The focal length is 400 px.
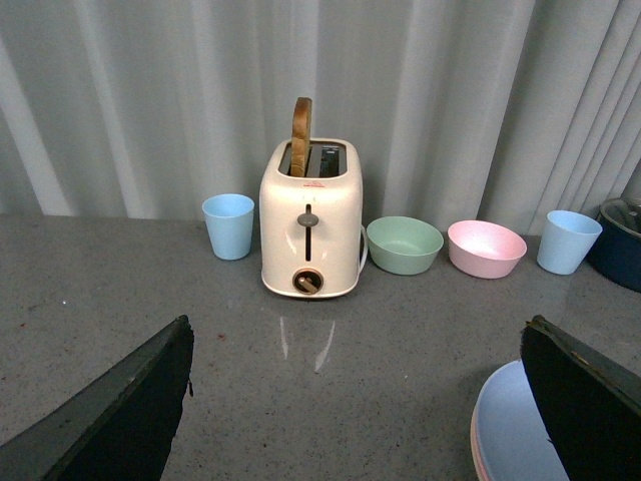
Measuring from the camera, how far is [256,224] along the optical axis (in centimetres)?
69.0

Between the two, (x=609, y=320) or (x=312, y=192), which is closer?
(x=312, y=192)

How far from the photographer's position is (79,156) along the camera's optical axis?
28.04 inches

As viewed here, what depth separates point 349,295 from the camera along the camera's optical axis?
0.570 m

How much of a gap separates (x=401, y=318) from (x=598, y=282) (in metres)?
0.339

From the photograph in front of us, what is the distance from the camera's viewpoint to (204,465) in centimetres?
34.9

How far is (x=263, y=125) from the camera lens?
66.7cm

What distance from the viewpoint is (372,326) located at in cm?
51.5

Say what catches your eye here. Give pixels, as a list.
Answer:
- blue plate (511,432)

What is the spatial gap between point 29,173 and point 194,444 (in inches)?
23.88

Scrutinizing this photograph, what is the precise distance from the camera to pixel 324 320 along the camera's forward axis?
52.2 centimetres

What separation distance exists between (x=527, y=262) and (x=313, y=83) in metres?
0.451

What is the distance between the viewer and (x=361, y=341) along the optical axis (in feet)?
1.610

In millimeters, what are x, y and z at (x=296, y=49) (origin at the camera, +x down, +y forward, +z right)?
(-286, 578, -33)

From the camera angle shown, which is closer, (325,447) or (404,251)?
(325,447)

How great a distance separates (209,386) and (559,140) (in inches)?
24.24

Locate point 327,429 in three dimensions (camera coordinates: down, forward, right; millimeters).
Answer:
(176, 384, 7)

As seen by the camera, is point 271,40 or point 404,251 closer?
point 271,40
